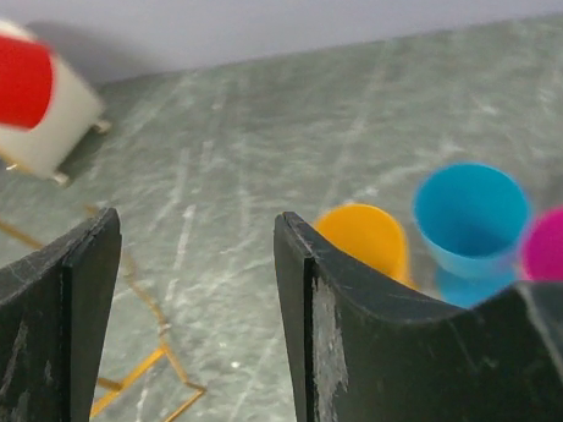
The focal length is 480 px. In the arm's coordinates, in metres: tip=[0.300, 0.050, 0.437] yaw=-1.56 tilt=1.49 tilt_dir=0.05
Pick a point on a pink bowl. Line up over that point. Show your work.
Pink bowl: at (561, 247)
Spot straight below the gripper: (407, 398)
Offset right in the image ≈ 0.149 m
Offset up in the image ≈ 0.080 m
Image right, in the arm's axes = (cos(yaw), sin(yaw)) = (cos(-1.56), sin(-1.56)) = (0.011, -1.000)
Image up, in the arm's axes = (-sin(yaw), cos(yaw)) = (1.000, 0.011)
Move = offset right * image right + offset up * image up = 0.149 * (0.011, -1.000) + 0.080 * (1.000, 0.011) = (0.082, -0.148) m
New position = tip + move = (0.300, 0.050) + (0.082, -0.148) = (0.382, -0.098) m
Distance to move = sqrt(0.082^2 + (-0.148)^2) = 0.169 m
Lined up before the move (within 0.02 m)? 0.169 >= 0.02, so no
